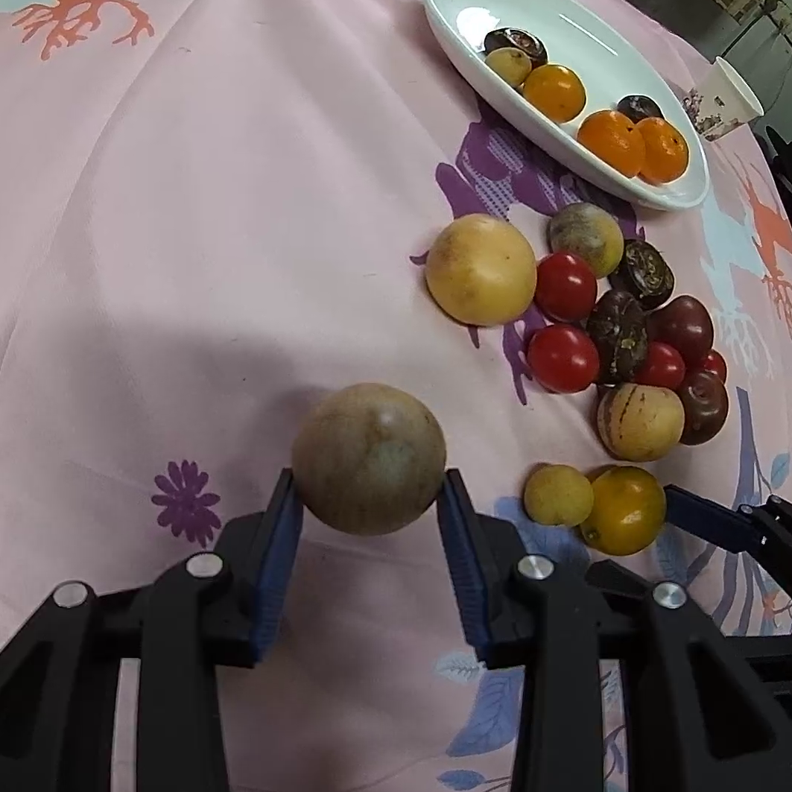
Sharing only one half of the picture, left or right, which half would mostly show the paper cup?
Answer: right
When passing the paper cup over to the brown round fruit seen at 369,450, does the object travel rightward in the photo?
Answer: no
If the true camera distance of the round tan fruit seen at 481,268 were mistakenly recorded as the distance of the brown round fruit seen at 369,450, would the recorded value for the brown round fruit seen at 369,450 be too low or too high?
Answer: too high
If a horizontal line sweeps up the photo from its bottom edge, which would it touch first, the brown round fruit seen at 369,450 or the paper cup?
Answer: the brown round fruit
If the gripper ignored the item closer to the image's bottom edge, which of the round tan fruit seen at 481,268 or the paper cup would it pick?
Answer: the paper cup
